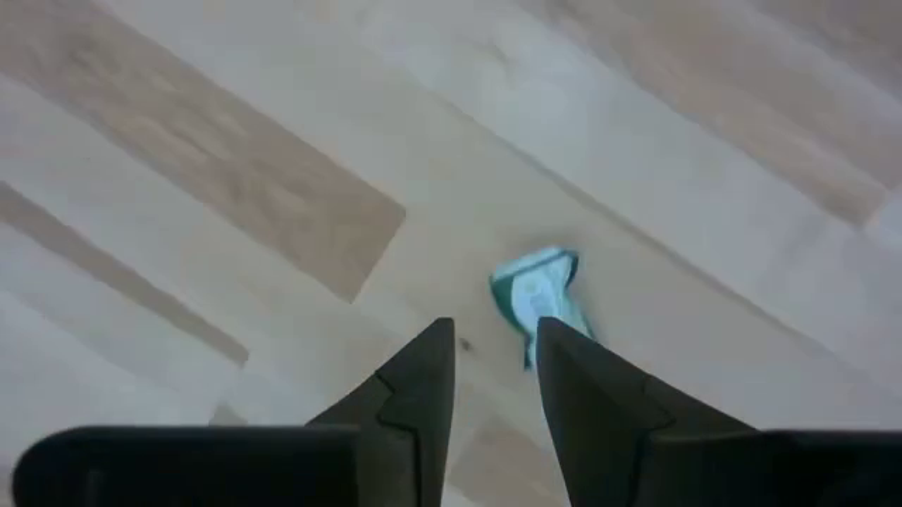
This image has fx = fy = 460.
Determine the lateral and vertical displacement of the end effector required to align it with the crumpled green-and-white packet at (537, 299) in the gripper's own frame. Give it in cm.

2.2 cm to the right and 2.0 cm down

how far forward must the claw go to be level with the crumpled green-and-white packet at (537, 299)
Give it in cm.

About 6.1 cm

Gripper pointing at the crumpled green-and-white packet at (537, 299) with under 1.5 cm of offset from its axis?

No

